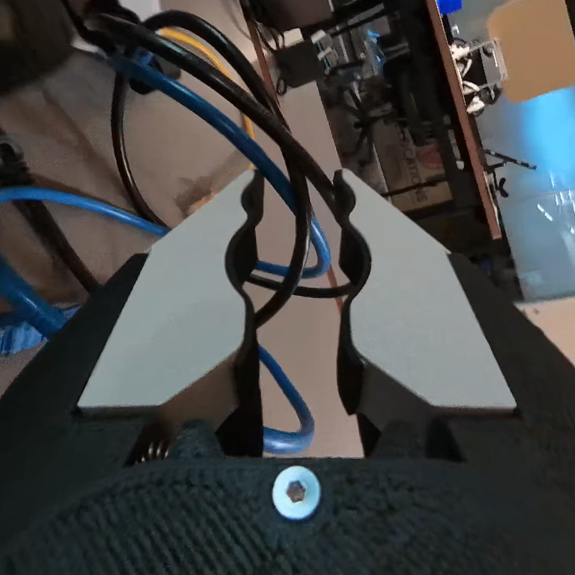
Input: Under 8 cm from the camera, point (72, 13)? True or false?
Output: false
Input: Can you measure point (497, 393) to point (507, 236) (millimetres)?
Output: 4098 mm
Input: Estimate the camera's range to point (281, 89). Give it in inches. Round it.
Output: 17 in
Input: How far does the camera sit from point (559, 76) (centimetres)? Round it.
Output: 123 cm
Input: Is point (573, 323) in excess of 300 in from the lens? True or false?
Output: false
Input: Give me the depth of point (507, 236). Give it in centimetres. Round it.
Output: 362 cm
